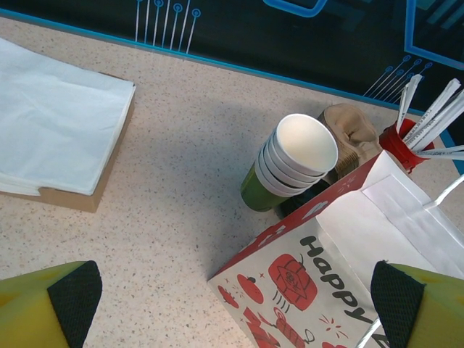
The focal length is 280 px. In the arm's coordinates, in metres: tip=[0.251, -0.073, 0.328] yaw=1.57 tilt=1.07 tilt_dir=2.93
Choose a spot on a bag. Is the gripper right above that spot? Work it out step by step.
Bag: at (293, 290)
Going straight down, the gripper lands at: (146, 329)
Error right in the picture ≈ 0.100 m
Error up in the picture ≈ 0.023 m
Picture right, in the arm's axes = (cos(yaw), sin(yaw)) = (cos(1.57), sin(1.57)) = (0.001, 1.000)
Picture up, in the arm's axes = (-sin(yaw), cos(yaw)) = (-1.000, 0.001)
Move = error right · picture right + error up · picture up = 0.100 · (0.001, 1.000) + 0.023 · (-1.000, 0.001) = (-0.023, 0.100) m
Goal = tip + move = (0.251, -0.073) + (-0.023, 0.100) = (0.228, 0.027) m
Length of the move = √((-0.023)² + 0.100²) = 0.103 m
Lined up (within 0.02 m)? 0.103 ≥ 0.02, so no
